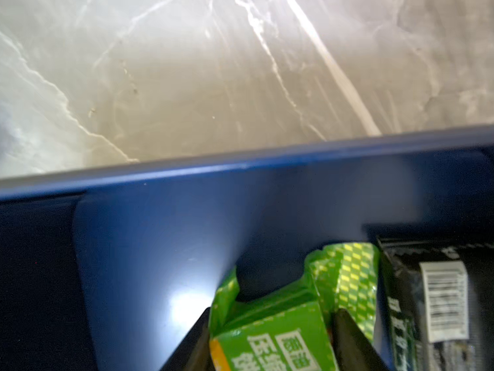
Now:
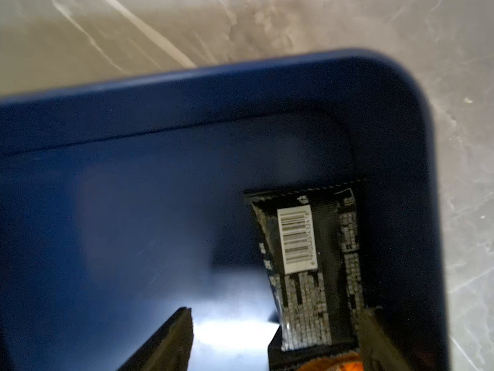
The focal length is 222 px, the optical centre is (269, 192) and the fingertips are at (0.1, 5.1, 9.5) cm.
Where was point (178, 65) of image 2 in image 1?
[358, 123]
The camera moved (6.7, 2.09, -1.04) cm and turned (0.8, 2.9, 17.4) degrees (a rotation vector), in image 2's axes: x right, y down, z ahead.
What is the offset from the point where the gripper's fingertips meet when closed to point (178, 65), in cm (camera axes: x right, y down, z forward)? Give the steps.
In image 1: (358, 123)
Lens distortion: small
Corrected for the turn = (358, 123) rotated by (-0.8, -2.9, -17.4) degrees = (321, 106)
Disparity in x = 321 - 178 = 143 px
Pixels from centre = 321 - 269 = 52 px
Depth = (focal length · move right - pixels from centre · move ahead) / disparity = (222 · 6.7 - 52 · (-1.04)) / 143 = (1487.4 - (-54.08)) / 143 = 1541.48 / 143 = 10.8 cm
Right of the camera ≈ -4.4 cm
Down from the camera ≈ -5.8 cm
From the fingertips = (right, down, depth) - fingertips = (-4.4, -5.8, 10.8) - (0.1, 5.1, 9.5) = (-4.5, -10.9, 1.3) cm
Between the fingers? no
